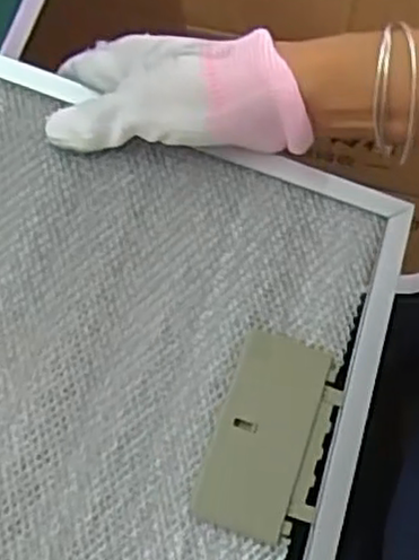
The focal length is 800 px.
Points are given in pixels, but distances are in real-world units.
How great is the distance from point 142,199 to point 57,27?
364mm

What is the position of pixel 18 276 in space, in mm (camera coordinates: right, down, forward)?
(-87, -2, 363)

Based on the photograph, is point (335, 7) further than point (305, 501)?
Yes

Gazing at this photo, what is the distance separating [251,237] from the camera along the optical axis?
379 millimetres

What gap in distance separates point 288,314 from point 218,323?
0.109 ft

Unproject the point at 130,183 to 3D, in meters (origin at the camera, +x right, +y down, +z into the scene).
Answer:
(-0.038, -0.047, 0.382)

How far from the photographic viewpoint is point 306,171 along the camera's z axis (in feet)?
1.256

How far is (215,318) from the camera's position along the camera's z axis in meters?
0.368

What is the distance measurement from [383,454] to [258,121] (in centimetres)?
18.8

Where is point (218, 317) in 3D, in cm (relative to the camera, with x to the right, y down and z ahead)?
(0.4, 1.7, 36.9)

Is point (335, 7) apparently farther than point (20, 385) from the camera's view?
Yes

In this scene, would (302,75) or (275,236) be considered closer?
(302,75)

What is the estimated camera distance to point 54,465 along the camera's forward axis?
1.125 ft

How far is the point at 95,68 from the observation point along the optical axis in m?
0.375

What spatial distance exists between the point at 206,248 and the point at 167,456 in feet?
0.316

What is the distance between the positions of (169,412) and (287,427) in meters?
0.052

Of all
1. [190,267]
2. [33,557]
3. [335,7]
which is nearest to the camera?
[33,557]

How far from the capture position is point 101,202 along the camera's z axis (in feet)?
1.239

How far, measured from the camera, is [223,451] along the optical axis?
35.0 cm

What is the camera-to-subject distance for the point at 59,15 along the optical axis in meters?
0.671

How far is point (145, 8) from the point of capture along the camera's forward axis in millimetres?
656

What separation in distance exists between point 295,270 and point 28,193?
131 mm

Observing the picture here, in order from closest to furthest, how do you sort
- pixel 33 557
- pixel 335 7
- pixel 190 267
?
pixel 33 557, pixel 190 267, pixel 335 7
